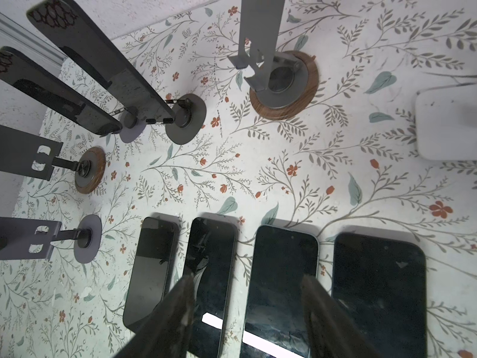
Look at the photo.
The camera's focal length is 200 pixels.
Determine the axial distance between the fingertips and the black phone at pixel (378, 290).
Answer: Close to 51mm.
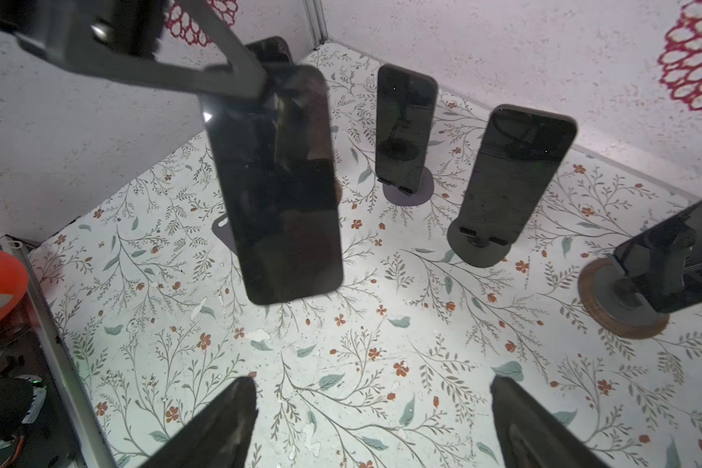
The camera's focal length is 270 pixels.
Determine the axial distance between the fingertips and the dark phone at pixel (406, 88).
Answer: Close to 265mm.
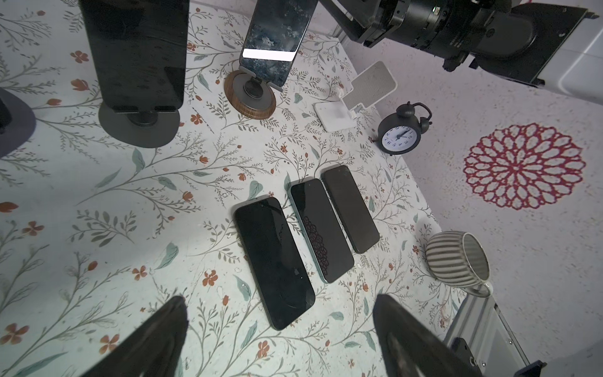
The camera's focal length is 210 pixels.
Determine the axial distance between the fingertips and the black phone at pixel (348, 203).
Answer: Close to 267mm.
